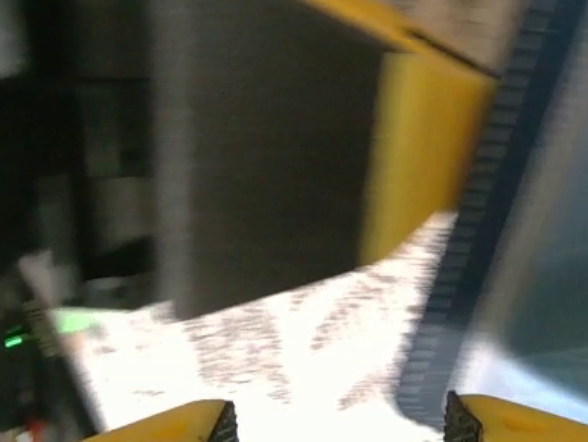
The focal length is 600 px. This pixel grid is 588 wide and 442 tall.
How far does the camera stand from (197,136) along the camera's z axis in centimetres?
8.6

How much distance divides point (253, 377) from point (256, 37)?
5.82 inches

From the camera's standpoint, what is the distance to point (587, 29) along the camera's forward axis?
8.6 centimetres

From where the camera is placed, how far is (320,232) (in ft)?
0.312

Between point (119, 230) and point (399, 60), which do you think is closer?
point (399, 60)

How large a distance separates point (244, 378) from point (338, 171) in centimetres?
13.7

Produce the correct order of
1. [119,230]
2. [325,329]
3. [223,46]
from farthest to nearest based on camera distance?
[325,329] > [119,230] > [223,46]

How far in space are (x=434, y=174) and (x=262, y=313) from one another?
11.2 cm

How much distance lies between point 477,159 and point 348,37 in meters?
0.034

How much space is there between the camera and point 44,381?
33.7 cm

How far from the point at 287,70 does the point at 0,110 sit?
0.129 ft

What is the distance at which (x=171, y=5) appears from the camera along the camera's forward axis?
7.7 centimetres

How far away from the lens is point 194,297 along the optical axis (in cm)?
10.0

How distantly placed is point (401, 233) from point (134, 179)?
4.4 cm

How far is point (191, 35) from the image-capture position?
79mm

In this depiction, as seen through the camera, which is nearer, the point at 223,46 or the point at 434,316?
the point at 223,46

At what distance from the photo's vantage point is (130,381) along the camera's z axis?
278mm

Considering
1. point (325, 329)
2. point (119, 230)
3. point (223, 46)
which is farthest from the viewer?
point (325, 329)

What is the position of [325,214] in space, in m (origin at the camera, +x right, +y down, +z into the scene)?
(0.005, -0.001, 0.093)

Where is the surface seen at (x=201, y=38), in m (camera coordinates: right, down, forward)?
(-0.012, -0.024, 0.079)

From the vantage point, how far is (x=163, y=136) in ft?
0.281

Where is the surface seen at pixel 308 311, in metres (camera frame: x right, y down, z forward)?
(0.005, 0.027, 0.181)

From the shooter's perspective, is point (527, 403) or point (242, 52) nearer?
point (242, 52)
